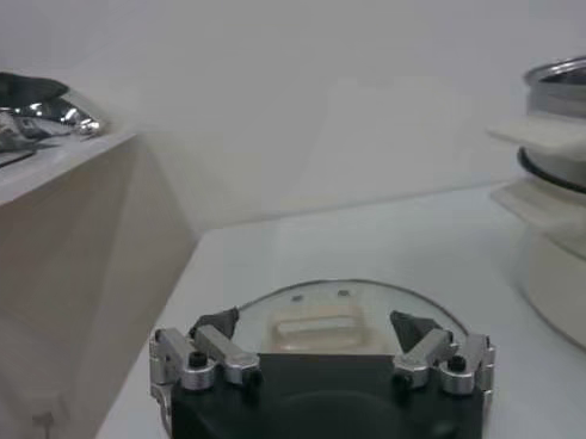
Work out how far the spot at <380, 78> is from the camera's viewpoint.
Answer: The spot at <380, 78> lies at roughly 61.3 centimeters from the camera.
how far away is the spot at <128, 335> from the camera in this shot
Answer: Relative to the camera, the spot at <128, 335> sits at a depth of 83.8 centimeters.
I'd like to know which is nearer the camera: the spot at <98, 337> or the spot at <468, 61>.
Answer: Of the spot at <98, 337> and the spot at <468, 61>, nearest the camera position is the spot at <468, 61>.
